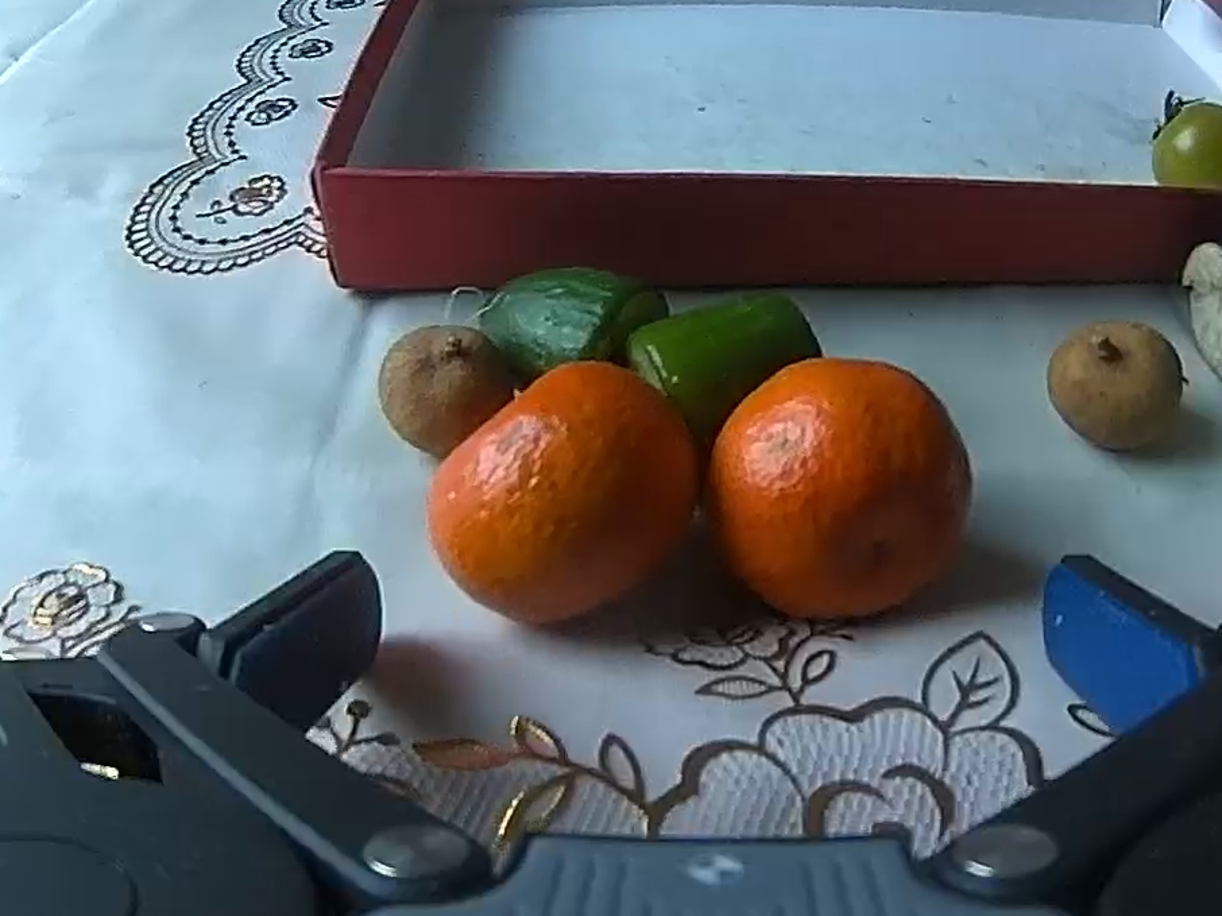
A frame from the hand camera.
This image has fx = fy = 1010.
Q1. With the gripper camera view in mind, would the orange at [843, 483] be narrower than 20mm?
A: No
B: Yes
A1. A

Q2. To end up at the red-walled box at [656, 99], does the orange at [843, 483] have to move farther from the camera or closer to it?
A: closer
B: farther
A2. B

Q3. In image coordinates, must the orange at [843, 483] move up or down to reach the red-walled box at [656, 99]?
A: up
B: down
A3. A

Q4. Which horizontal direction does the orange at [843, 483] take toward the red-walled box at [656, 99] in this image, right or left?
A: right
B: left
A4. B

